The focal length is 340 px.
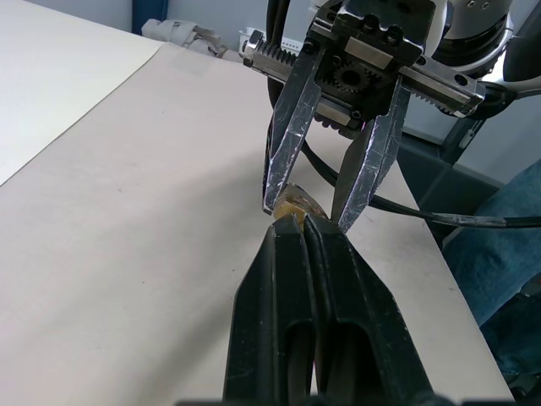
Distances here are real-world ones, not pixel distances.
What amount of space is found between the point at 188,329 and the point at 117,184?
0.133 metres

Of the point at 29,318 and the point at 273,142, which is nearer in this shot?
the point at 273,142

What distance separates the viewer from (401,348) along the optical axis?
2.27 inches

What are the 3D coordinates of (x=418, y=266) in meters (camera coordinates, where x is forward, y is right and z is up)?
(0.273, 0.121, -0.051)

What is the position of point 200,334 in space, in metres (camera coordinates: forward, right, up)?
(0.180, -0.038, -0.071)

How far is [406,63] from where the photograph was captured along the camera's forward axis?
12.4 cm

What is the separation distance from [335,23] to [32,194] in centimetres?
21.7

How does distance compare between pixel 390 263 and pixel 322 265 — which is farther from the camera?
pixel 390 263

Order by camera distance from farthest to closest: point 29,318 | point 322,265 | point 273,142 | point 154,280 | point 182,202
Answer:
1. point 182,202
2. point 154,280
3. point 29,318
4. point 273,142
5. point 322,265

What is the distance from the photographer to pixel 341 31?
0.122m

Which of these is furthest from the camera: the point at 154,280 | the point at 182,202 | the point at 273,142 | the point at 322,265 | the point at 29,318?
the point at 182,202

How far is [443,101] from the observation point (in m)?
0.141

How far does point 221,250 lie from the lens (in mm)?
231

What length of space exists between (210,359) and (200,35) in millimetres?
1299

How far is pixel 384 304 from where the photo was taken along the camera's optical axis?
0.064m

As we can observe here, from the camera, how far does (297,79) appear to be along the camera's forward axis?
0.416 feet

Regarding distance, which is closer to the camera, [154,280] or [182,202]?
[154,280]

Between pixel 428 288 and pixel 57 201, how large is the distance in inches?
10.87

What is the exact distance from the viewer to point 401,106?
131 mm

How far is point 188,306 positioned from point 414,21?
6.95 inches

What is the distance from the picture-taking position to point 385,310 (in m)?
0.063

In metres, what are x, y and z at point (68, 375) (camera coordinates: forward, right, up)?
(0.146, -0.090, -0.076)

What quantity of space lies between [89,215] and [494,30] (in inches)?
12.32
